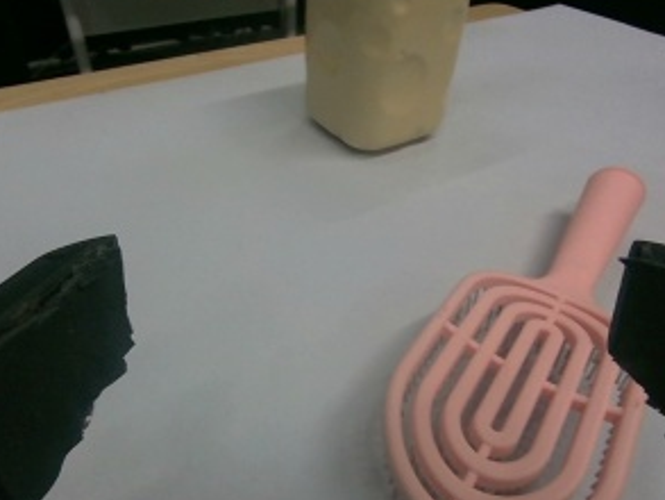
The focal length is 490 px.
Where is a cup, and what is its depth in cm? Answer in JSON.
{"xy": [389, 53], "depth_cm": 28.9}
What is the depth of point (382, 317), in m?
0.230
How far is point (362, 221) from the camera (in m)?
0.283
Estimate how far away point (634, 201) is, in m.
0.259
